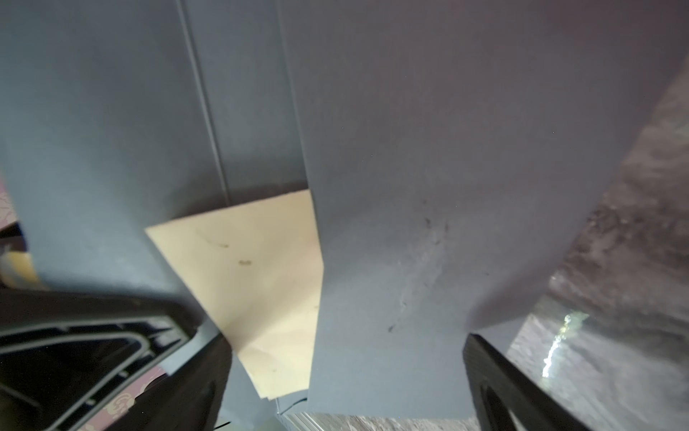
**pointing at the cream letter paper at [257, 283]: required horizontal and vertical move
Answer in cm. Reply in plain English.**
Correction is 3 cm to the left and 3 cm up.

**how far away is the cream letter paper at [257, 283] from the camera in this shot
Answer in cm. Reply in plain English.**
Depth: 8 cm.

